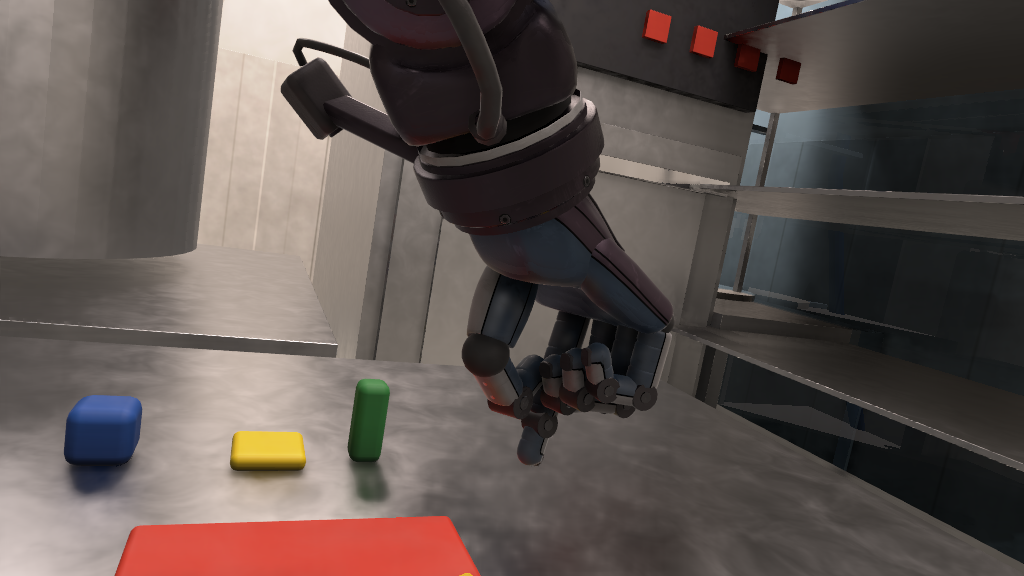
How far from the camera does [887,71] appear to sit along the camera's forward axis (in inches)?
81.73

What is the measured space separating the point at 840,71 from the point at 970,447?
56.14 inches

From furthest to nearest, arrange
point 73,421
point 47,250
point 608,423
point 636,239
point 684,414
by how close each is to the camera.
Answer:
1. point 636,239
2. point 47,250
3. point 684,414
4. point 608,423
5. point 73,421

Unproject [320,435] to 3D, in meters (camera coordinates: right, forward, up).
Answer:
(-0.182, 0.599, -0.140)

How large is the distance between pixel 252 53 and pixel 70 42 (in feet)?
11.107

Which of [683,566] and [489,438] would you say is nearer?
[683,566]

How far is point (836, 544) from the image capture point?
555 millimetres

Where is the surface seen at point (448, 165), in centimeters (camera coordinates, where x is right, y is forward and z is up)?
(-2.0, 19.8, 3.8)

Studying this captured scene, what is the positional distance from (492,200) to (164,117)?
4.496ft

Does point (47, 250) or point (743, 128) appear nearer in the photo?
point (47, 250)

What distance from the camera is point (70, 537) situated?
38.4cm

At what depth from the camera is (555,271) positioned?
0.218 m

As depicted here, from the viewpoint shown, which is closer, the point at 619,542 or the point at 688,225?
the point at 619,542

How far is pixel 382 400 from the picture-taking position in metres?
0.547

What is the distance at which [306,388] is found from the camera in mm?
724

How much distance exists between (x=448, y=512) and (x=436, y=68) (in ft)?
1.296

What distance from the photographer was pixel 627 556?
18.66 inches

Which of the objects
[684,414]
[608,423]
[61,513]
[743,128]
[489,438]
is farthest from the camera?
[743,128]

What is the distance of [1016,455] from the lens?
3.912ft

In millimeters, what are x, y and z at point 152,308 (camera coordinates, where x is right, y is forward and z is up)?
(-664, 1168, -38)

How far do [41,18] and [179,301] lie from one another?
53.9 centimetres

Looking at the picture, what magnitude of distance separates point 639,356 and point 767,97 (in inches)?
109.69

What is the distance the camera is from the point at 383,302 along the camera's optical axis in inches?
71.12
